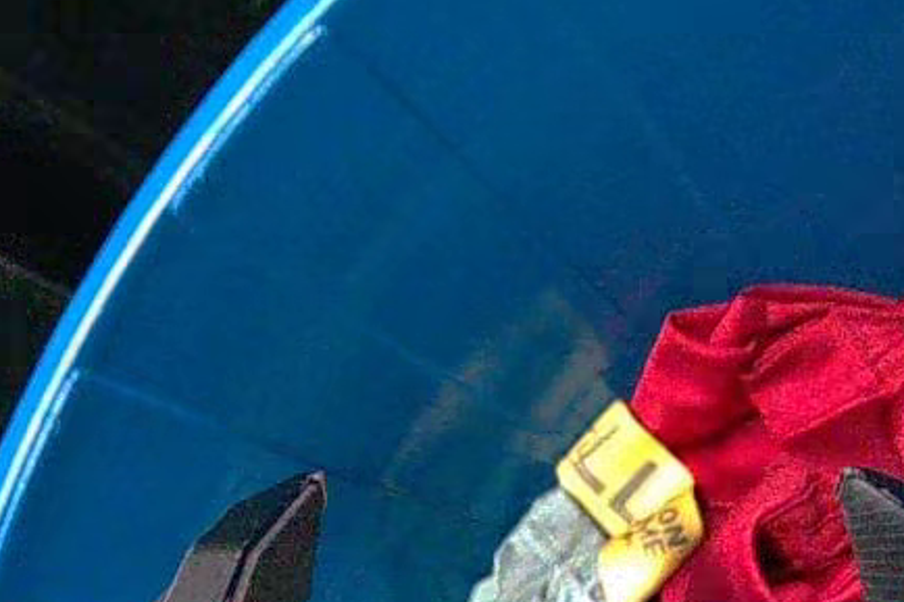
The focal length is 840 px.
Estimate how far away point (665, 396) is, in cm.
24.4
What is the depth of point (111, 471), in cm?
18.4
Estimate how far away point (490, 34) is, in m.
0.169
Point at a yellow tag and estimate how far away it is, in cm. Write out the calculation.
Pixel: (621, 473)
Edges: (593, 519), (693, 482)
Span in pixels = sqrt((693 - 593)^2 + (519 - 482)^2) = 107 px
Physical span: about 3.1 cm
Distance = focal length * physical span / span in pixels = 840 * 3.1 / 107 = 24.3 cm
